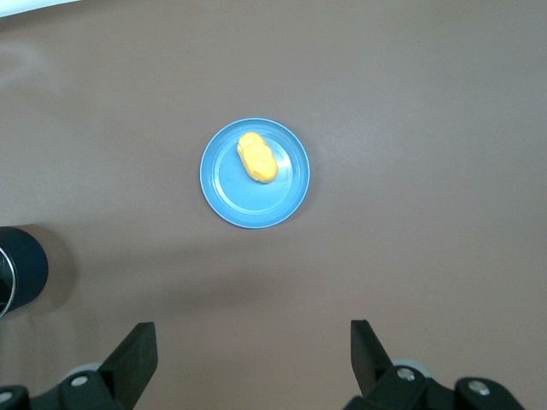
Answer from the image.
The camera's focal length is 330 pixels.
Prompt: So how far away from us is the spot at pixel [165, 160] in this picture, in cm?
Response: The camera is separated from the spot at pixel [165, 160] by 61.8 cm.

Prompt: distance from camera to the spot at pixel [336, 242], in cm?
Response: Relative to the camera, the spot at pixel [336, 242] sits at a depth of 61.8 cm.

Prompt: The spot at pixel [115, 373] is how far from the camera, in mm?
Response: From the viewpoint of this photo, the spot at pixel [115, 373] is 113 mm away.

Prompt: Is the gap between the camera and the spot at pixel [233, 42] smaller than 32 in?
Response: yes

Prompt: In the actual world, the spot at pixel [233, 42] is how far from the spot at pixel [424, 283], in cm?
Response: As the crow flies, the spot at pixel [233, 42] to the spot at pixel [424, 283] is 56.9 cm.

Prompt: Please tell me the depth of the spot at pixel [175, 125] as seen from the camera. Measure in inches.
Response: The spot at pixel [175, 125] is at a depth of 24.1 in.

